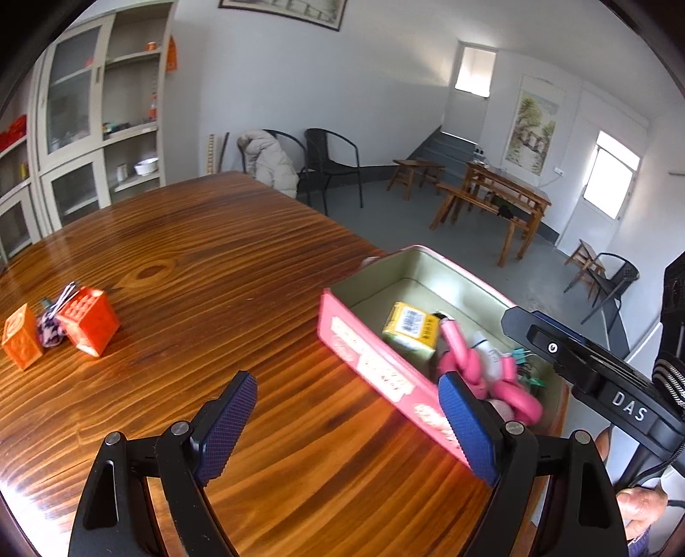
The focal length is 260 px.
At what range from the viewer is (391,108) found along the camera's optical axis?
2568 mm

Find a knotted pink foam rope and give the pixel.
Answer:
(466, 364)

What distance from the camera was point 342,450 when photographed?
185mm

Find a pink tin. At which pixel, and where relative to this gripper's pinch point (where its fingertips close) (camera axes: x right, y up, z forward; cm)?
(367, 355), offset (1.8, -1.0, 8.6)

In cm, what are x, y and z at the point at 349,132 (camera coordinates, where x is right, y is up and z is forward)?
(3.3, 181.0, 241.5)

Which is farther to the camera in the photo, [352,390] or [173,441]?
[352,390]

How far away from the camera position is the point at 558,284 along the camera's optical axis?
2.15 meters

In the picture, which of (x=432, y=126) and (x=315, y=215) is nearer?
(x=315, y=215)

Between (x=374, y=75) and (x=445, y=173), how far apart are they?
1.90 m

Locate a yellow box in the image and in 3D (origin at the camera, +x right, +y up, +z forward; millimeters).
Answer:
(410, 327), at (54, -22, 218)

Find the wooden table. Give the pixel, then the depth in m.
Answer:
(213, 266), 0.329 m

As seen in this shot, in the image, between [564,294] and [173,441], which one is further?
[564,294]

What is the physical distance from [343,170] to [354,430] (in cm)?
235.5

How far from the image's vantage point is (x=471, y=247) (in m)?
2.26

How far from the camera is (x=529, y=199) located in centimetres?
197.1

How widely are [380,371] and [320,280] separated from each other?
164mm

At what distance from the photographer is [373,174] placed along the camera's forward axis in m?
3.10

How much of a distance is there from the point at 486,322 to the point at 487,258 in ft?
7.28

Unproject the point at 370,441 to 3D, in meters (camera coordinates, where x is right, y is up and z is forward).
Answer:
(0.020, -0.113, 0.195)

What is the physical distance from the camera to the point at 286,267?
0.35 metres

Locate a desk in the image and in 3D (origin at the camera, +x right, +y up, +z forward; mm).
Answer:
[505,193], at (1655, 1132, 2219)

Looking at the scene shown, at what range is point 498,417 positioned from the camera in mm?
77
